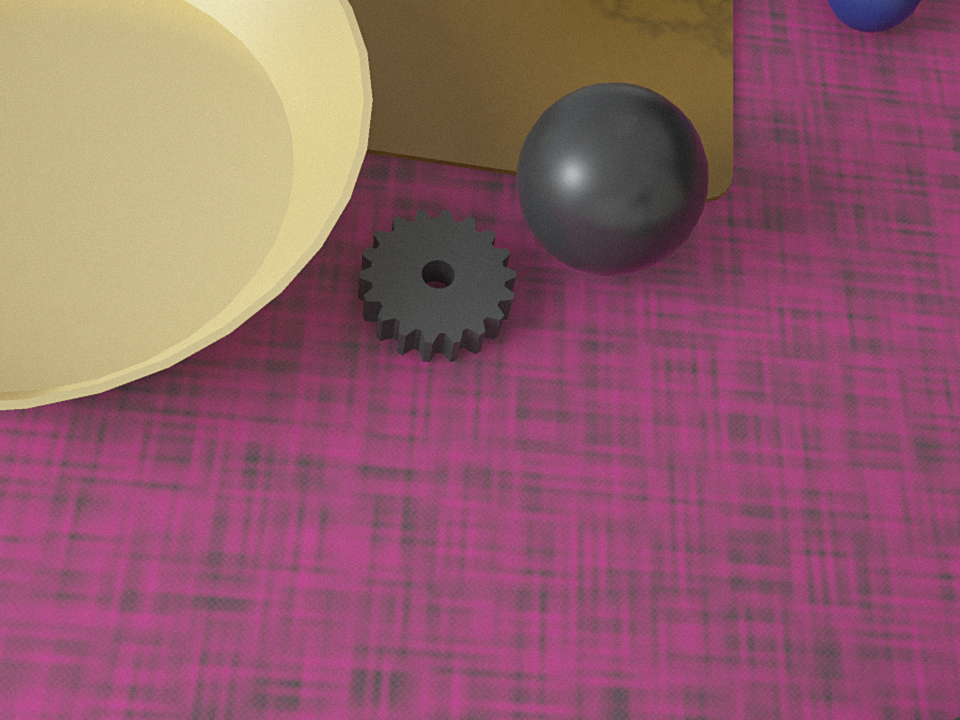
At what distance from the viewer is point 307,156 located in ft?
1.492

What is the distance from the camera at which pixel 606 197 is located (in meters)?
0.408

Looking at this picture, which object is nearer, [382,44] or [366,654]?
[366,654]

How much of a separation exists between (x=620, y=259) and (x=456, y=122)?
0.102 meters

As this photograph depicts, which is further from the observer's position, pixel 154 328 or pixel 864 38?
pixel 864 38

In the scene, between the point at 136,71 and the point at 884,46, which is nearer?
the point at 136,71

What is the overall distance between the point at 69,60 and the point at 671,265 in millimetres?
239

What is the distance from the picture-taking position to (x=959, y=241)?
1.606ft

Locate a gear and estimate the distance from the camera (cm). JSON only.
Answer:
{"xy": [426, 306], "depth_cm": 43.2}

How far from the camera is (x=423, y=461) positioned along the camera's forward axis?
42.0 cm

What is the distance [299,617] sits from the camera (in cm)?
39.1

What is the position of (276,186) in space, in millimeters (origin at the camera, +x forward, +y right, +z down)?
(457, -74, -63)

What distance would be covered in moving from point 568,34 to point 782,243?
12.3 cm

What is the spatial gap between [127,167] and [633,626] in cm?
24.0

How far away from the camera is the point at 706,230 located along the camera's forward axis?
47.8 centimetres

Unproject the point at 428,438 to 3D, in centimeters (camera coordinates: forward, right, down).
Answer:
(42.4, -1.7, 2.6)

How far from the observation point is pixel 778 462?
0.435m

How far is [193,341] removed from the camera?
1.268 ft
